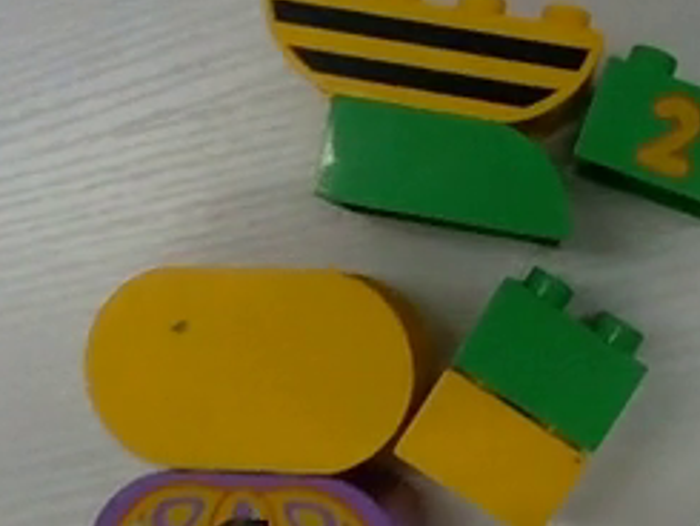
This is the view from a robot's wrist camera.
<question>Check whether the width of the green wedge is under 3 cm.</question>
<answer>Yes.</answer>
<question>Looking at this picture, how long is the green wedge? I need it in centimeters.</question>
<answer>Around 4.4 cm.</answer>
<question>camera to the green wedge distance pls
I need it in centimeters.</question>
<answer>Around 20.4 cm.</answer>
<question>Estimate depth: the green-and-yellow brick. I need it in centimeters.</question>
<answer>Around 20.7 cm.</answer>
